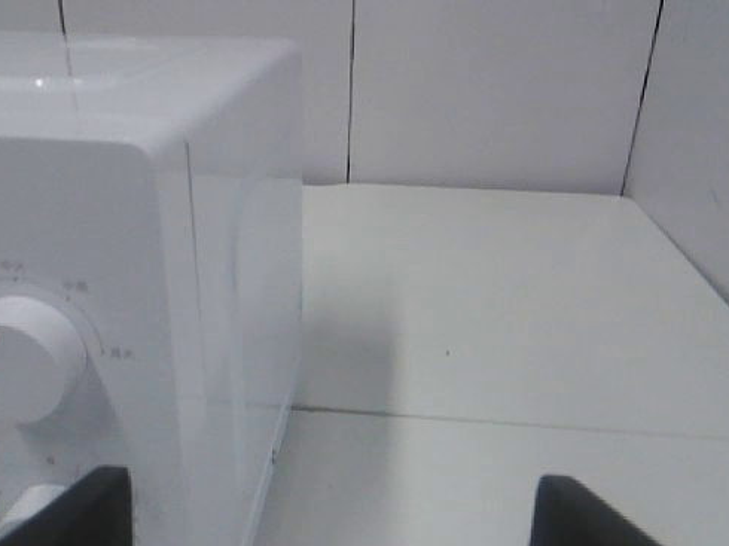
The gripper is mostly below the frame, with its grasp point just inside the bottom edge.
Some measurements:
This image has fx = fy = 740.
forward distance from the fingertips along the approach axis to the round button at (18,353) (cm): 10.4
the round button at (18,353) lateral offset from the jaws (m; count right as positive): -0.092
